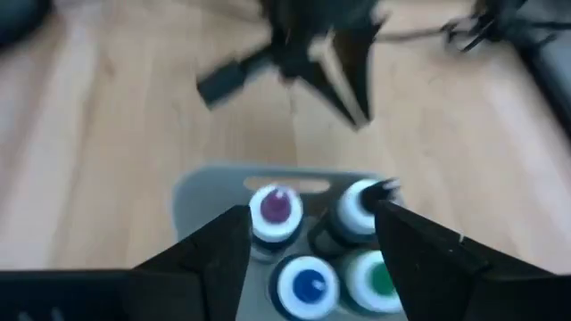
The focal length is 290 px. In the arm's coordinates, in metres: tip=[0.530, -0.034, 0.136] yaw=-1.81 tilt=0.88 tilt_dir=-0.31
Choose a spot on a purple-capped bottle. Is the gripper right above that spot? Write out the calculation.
Purple-capped bottle: pixel (277, 208)
Going straight down, the gripper lands at: (300, 241)
Offset right in the picture ~ -0.013 m
Offset up in the picture ~ 0.012 m
Picture right, in the arm's axes = (cos(yaw), sin(yaw)) = (cos(-1.81), sin(-1.81)) = (-0.237, -0.972)
Picture up, in the arm's axes = (-sin(yaw), cos(yaw)) = (0.972, -0.237)
Move = offset right * picture right + offset up * picture up = -0.013 * (-0.237, -0.972) + 0.012 * (0.972, -0.237) = (0.015, 0.010) m
New position = tip + move = (0.530, -0.034) + (0.015, 0.010) = (0.545, -0.024) m
Distance to move = sqrt(0.015**2 + 0.010**2) = 0.018 m
Lined up (within 0.02 m)? 0.018 < 0.02, so yes
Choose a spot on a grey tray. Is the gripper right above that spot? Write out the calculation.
Grey tray: pixel (211, 190)
Going straight down, the gripper lands at: (300, 241)
Offset right in the picture ~ -0.054 m
Offset up in the picture ~ 0.037 m
Picture right, in the arm's axes = (cos(yaw), sin(yaw)) = (cos(-1.81), sin(-1.81)) = (-0.237, -0.972)
Picture up, in the arm's axes = (-sin(yaw), cos(yaw)) = (0.972, -0.237)
Move = offset right * picture right + offset up * picture up = -0.054 * (-0.237, -0.972) + 0.037 * (0.972, -0.237) = (0.049, 0.044) m
New position = tip + move = (0.530, -0.034) + (0.049, 0.044) = (0.579, 0.010) m
Distance to move = sqrt(0.049**2 + 0.044**2) = 0.066 m
Lined up (within 0.02 m)? 0.066 >= 0.02, so no
